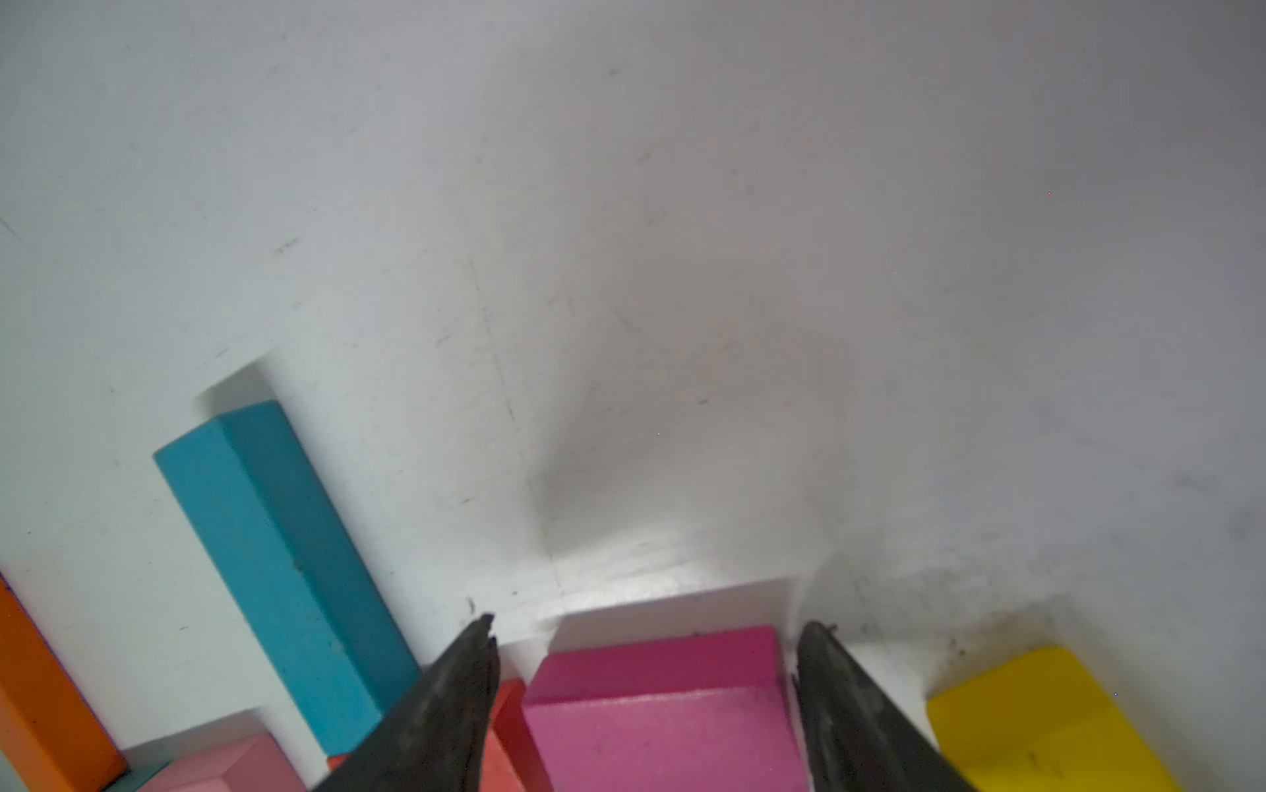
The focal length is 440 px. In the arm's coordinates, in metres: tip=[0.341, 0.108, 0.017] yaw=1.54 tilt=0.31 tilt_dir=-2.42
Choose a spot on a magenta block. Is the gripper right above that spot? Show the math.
Magenta block: pixel (657, 707)
Going straight down, the gripper lands at: (643, 611)
Gap right in the picture ≈ 0.006 m
Gap up in the picture ≈ -0.011 m
Picture right, in the arm's axes = (cos(yaw), sin(yaw)) = (cos(1.54), sin(1.54)) = (0.031, 1.000)
Picture up, in the arm's axes = (-sin(yaw), cos(yaw)) = (-1.000, 0.031)
Move = gap right × picture right + gap up × picture up = 0.006 × (0.031, 1.000) + (-0.011) × (-1.000, 0.031) = (0.011, 0.006) m
New position = tip + move = (0.341, 0.108) + (0.011, 0.006) = (0.352, 0.114) m
Distance to move = √(0.011² + 0.006²) = 0.013 m
Lined up (within 0.02 m)? 0.013 < 0.02, so yes
